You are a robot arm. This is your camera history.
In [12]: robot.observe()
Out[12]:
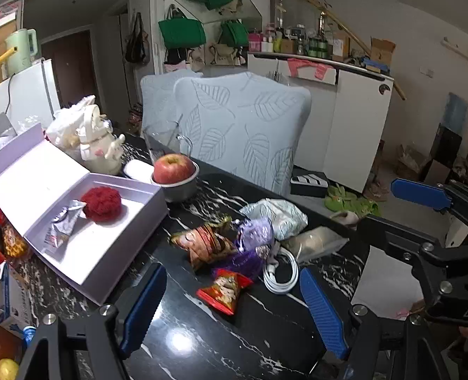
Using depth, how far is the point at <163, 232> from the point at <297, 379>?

304 mm

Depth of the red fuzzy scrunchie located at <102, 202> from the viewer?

344 mm

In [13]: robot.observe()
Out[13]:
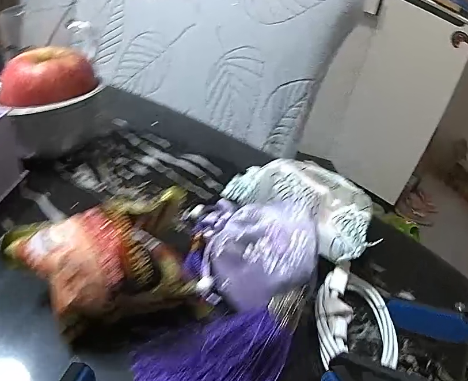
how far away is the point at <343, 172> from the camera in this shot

1633 mm

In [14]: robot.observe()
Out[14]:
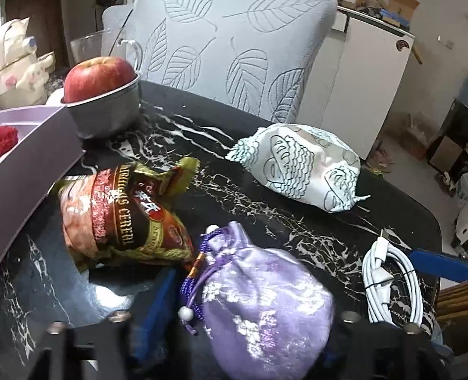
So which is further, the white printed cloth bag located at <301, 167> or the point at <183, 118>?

the point at <183, 118>

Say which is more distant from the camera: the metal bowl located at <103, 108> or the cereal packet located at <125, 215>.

the metal bowl

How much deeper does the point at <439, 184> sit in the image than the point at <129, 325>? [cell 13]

1890 mm

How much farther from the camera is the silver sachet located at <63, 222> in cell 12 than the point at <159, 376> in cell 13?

175 mm

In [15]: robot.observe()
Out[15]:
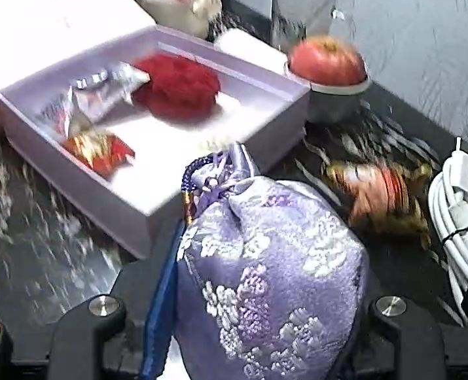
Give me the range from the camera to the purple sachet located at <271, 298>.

83 mm

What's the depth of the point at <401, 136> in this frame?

424 mm

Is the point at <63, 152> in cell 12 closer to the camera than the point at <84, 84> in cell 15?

no

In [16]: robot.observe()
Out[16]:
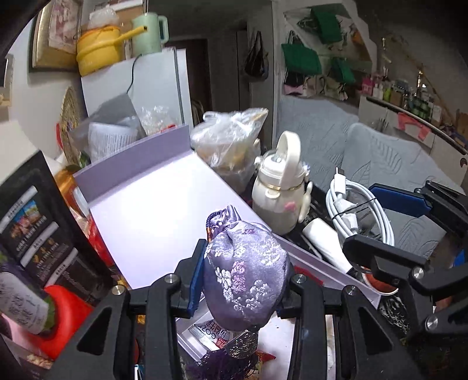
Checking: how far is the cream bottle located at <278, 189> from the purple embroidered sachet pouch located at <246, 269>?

217 mm

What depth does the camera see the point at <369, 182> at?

406 mm

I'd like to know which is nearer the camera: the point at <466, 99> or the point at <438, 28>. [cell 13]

the point at <438, 28>

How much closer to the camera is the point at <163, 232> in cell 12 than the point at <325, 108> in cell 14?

1011 mm

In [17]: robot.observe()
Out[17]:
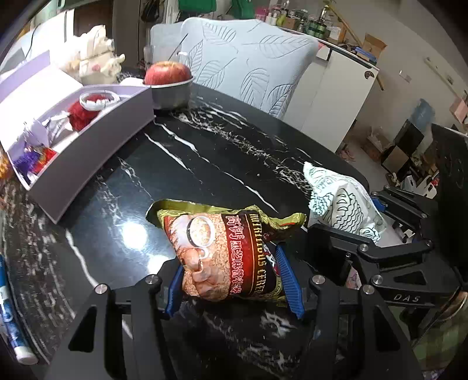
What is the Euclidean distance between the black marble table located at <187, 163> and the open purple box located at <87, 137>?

127 mm

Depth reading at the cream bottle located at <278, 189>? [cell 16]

281 mm

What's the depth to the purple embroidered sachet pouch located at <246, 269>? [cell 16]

79 mm

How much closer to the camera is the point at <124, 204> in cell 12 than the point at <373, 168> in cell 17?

1220 mm

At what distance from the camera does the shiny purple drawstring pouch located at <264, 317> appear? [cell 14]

78 mm

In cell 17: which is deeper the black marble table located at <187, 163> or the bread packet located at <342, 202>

the black marble table

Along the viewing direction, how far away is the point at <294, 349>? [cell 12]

196 mm

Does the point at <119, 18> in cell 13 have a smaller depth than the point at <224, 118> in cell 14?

no

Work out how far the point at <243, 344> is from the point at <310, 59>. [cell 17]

523 mm

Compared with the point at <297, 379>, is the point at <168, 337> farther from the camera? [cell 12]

yes

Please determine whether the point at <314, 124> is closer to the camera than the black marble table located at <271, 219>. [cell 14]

no

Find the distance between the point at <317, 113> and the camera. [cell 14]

1417 mm

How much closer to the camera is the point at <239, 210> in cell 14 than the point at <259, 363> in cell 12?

24 mm

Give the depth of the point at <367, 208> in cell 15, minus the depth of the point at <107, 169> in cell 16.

61 mm

